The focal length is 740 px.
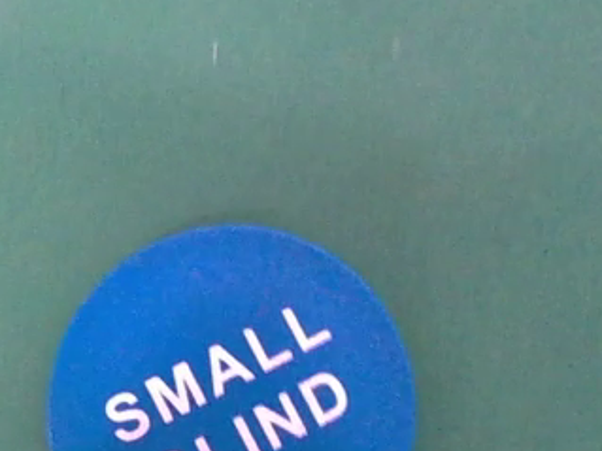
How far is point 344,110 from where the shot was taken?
0.354 ft

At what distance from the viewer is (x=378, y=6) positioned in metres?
0.112

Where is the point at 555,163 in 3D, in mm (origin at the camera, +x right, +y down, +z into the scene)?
(36, -9, 111)

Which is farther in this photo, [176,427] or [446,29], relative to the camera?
[446,29]

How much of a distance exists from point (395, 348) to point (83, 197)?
0.153ft

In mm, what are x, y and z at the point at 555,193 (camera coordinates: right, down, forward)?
(36, -4, 110)

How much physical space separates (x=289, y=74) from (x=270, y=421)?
0.049 metres

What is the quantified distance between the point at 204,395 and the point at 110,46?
0.051 meters

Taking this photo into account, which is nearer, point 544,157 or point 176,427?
point 176,427

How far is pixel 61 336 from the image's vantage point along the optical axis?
9.6 centimetres

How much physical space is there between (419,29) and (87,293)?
6.1cm

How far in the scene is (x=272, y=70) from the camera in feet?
0.353

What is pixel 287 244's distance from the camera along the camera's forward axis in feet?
0.317

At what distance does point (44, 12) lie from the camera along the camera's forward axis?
0.343ft

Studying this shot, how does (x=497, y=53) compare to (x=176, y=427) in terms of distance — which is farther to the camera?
(x=497, y=53)

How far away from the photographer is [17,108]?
101 mm

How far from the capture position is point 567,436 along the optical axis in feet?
0.337

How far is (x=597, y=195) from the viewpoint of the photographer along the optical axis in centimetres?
11.1

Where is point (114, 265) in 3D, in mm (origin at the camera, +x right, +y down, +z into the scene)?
(-26, 5, 99)

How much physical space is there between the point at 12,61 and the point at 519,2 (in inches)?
2.92
